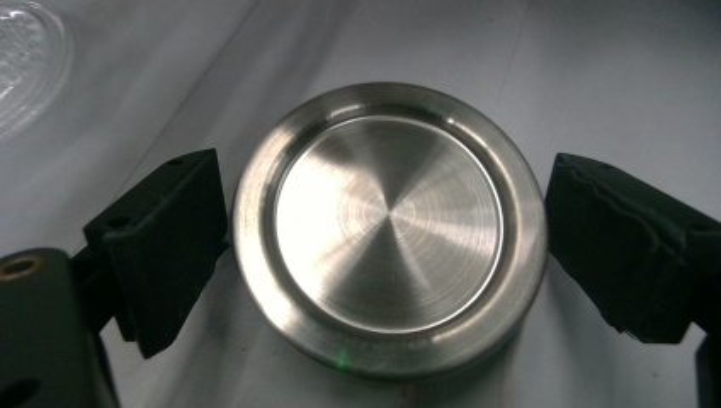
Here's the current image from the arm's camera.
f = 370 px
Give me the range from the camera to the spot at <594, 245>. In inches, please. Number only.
2.9
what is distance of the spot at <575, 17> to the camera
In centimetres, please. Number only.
13.7
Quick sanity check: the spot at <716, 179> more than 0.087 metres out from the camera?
yep
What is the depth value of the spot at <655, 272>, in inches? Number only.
2.4
